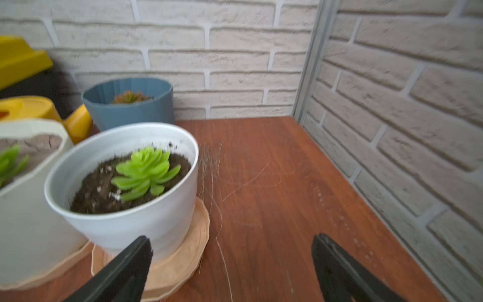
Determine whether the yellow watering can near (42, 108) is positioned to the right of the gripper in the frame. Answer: no
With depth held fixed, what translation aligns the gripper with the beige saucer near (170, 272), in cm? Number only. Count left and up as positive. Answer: (7.2, -11.4)
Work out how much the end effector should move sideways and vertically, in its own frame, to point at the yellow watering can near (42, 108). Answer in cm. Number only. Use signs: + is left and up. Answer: (27.4, 2.7)
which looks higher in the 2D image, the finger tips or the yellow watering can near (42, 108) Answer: the yellow watering can near (42, 108)
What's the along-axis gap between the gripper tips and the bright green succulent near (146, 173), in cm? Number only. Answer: 7.5
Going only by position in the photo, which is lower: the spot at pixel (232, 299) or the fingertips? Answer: the spot at pixel (232, 299)
